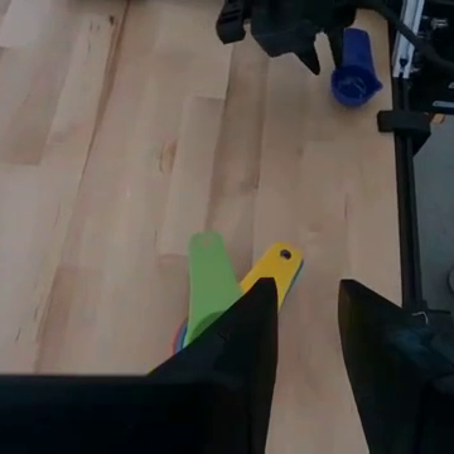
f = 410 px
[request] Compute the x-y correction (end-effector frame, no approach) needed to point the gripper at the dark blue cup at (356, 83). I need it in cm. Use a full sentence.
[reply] Pointing the fingers straight at the dark blue cup at (356, 83) calls for a shift of 8.2 centimetres right and 5.5 centimetres up.
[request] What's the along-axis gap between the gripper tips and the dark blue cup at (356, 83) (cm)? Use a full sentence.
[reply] Depth-wise, along the approach, the dark blue cup at (356, 83) lies in front of the fingers by 41.3 centimetres.
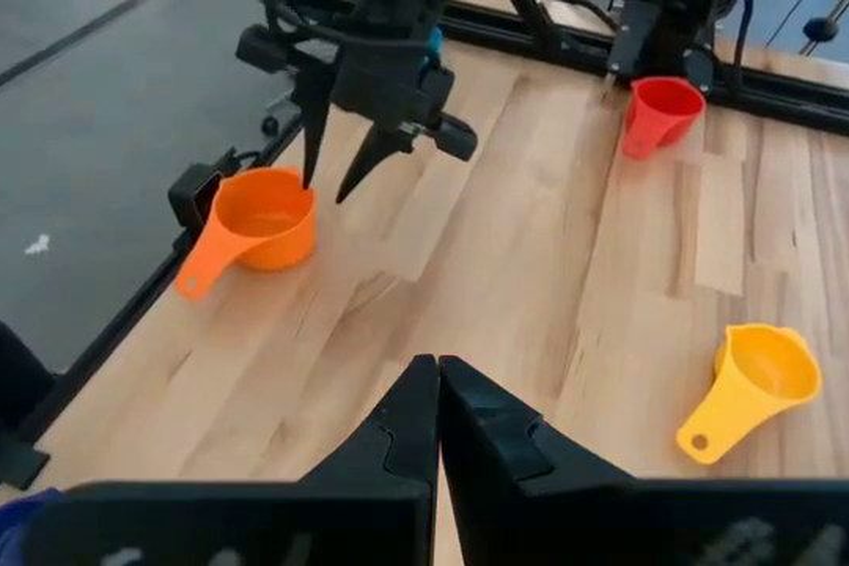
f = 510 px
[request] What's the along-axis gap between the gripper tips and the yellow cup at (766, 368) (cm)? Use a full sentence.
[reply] Depth-wise, along the approach, the yellow cup at (766, 368) lies in front of the fingers by 25.6 centimetres.
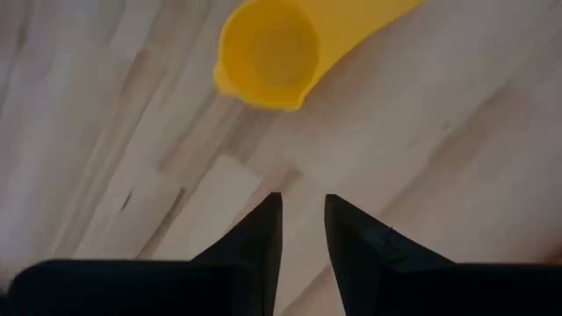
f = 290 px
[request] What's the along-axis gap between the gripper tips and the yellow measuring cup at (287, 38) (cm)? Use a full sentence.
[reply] Depth-wise, along the approach, the yellow measuring cup at (287, 38) lies in front of the fingers by 9.9 centimetres.
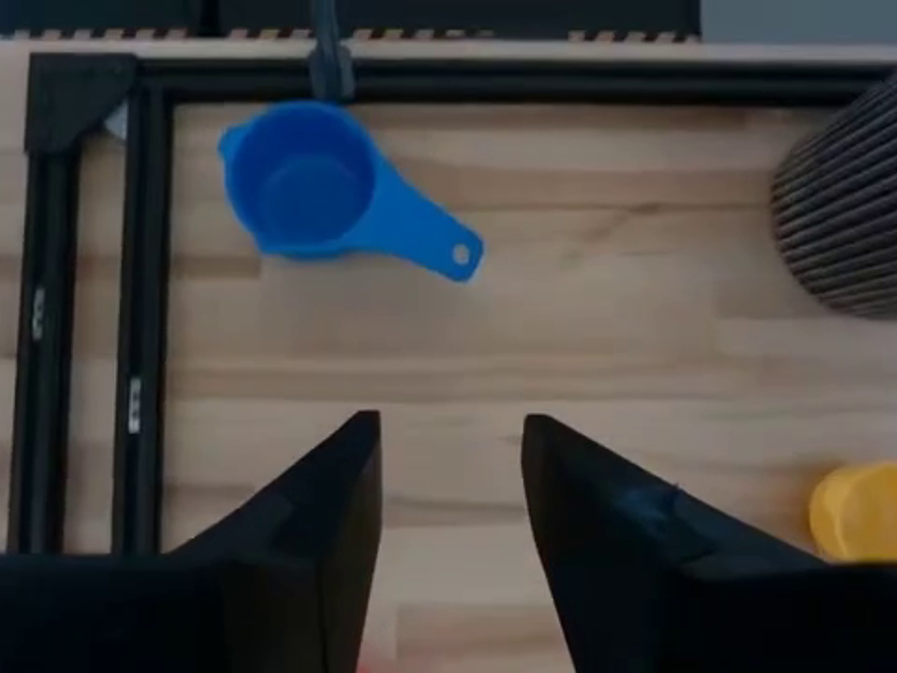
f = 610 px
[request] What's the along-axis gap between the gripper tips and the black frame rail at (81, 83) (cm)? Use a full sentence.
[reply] Depth-wise, along the approach, the black frame rail at (81, 83) lies in front of the fingers by 27.4 centimetres.
